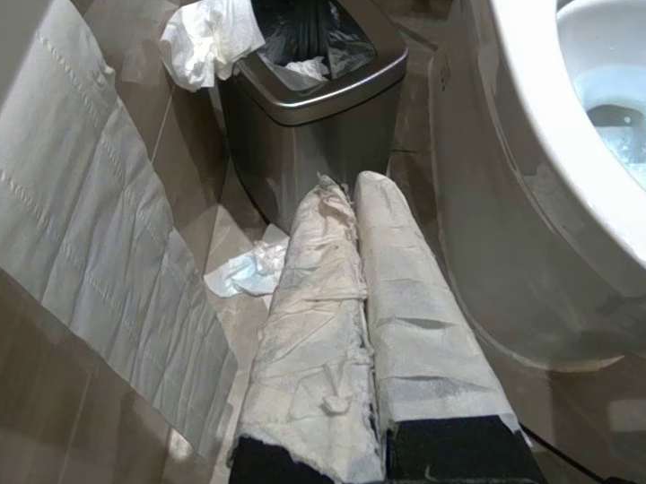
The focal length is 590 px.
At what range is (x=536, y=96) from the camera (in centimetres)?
44.1

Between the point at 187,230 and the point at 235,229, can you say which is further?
the point at 235,229

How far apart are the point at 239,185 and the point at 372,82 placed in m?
0.36

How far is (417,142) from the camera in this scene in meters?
0.97

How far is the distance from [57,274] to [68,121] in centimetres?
5.9

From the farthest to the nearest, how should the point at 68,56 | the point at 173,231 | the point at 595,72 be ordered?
1. the point at 595,72
2. the point at 173,231
3. the point at 68,56

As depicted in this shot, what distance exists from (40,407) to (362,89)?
42.3cm

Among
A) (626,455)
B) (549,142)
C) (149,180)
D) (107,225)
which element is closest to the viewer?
(107,225)

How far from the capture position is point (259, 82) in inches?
23.98

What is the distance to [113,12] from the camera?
0.46m

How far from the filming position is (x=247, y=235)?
874 mm

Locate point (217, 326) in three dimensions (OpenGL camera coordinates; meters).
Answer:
(-0.092, -0.073, -0.501)

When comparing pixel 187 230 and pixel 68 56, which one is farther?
pixel 187 230

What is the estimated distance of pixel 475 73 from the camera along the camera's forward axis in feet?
1.80

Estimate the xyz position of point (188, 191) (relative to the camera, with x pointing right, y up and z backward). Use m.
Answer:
(-0.171, 0.064, -0.729)

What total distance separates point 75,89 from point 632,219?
1.127 feet

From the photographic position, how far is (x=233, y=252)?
85.8 centimetres

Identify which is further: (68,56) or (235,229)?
(235,229)

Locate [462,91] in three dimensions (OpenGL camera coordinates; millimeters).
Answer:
(187, 205, -802)

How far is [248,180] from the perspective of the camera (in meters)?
0.80

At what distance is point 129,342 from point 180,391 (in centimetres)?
12.2

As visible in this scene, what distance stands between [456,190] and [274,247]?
0.880 feet

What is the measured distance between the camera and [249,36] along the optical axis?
60.5 centimetres
